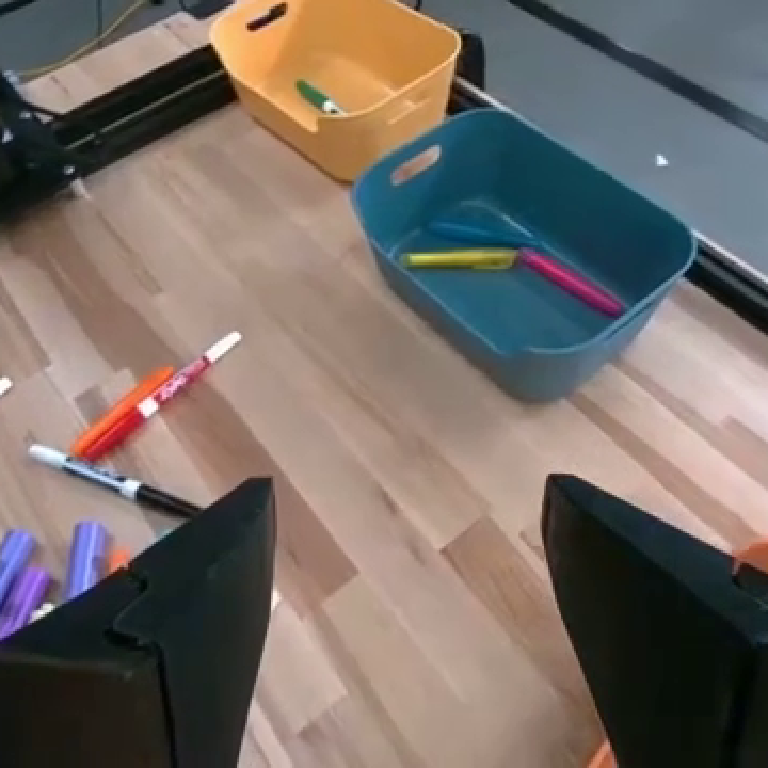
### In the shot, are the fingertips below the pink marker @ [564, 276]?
Yes.

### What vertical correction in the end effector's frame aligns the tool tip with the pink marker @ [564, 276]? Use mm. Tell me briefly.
Shift 46 mm down.

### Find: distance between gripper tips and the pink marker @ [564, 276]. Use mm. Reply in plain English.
Straight-line range from the fingertips to the pink marker @ [564, 276]: 430 mm.

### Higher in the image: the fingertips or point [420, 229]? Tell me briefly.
Point [420, 229] is higher in the image.

